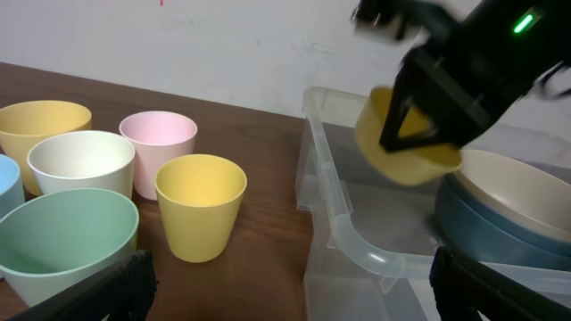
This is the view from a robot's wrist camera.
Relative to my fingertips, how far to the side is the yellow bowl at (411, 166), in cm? 11.1 cm to the right
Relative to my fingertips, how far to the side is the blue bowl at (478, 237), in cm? 21.1 cm to the right
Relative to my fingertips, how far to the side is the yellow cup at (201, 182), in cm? 8.7 cm to the left
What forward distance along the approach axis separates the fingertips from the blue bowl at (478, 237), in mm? approx. 177 mm
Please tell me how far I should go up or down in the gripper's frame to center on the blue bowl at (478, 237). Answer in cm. 14.3 cm down
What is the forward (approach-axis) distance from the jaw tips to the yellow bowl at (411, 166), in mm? approx. 160 mm
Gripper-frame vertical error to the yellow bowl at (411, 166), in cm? 4.6 cm down
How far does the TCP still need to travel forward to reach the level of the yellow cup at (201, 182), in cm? approx. 18.2 cm
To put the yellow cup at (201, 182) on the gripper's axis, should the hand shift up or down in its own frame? down
